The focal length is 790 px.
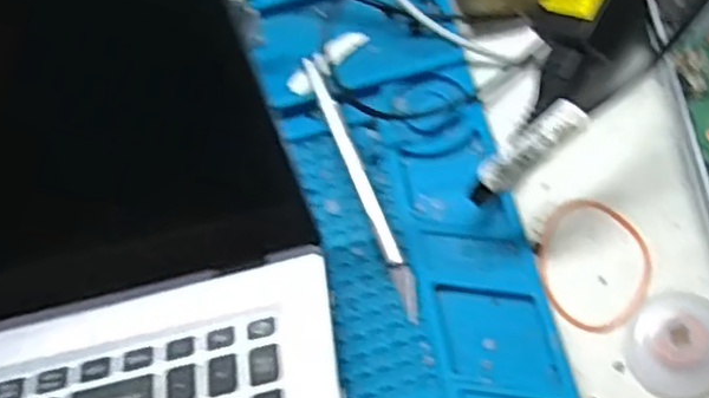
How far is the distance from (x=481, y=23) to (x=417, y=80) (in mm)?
50

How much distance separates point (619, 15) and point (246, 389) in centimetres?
22.7

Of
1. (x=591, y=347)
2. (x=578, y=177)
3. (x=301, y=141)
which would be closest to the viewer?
(x=591, y=347)

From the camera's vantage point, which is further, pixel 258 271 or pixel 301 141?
pixel 301 141

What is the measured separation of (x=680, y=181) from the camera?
341 mm

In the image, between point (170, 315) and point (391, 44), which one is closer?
point (170, 315)

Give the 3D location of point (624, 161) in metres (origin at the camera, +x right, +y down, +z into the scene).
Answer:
(0.125, -0.017, 0.353)

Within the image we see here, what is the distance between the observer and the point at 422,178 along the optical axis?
0.37 m

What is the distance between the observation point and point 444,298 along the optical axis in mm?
341

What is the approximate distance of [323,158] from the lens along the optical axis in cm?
39.0

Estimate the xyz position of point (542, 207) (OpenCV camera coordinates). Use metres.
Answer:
(0.085, 0.004, 0.354)

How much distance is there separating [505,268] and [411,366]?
0.181ft

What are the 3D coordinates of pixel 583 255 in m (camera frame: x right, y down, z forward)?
(0.100, 0.026, 0.340)

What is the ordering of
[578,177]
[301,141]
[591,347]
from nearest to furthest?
1. [591,347]
2. [578,177]
3. [301,141]

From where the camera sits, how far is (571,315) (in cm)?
33.0

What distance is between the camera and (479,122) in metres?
0.37

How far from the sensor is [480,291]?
0.34 m

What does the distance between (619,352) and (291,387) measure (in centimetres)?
13.0

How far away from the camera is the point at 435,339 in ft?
1.10

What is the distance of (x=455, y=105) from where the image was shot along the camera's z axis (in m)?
0.38

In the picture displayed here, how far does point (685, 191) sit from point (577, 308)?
2.90 inches
